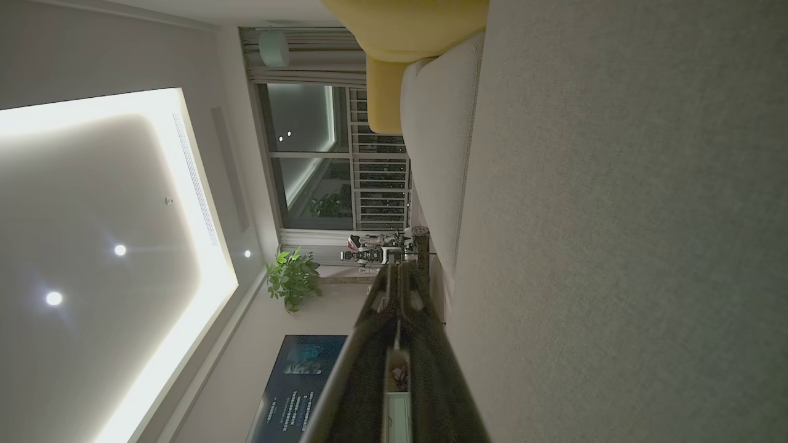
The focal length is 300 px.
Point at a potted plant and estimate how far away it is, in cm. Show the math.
Pixel: (292, 279)
Edge pixels: (292, 251), (295, 311)
Size in the image = sqrt((295 - 292)**2 + (311 - 251)**2) = 60 px
Real size ~ 78.5 cm
Distance from the camera = focal length * real size / size in the image = 300 * 78.5 / 60 = 392.5 cm
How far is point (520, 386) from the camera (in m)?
0.26
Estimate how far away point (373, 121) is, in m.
2.89
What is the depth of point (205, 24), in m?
3.01
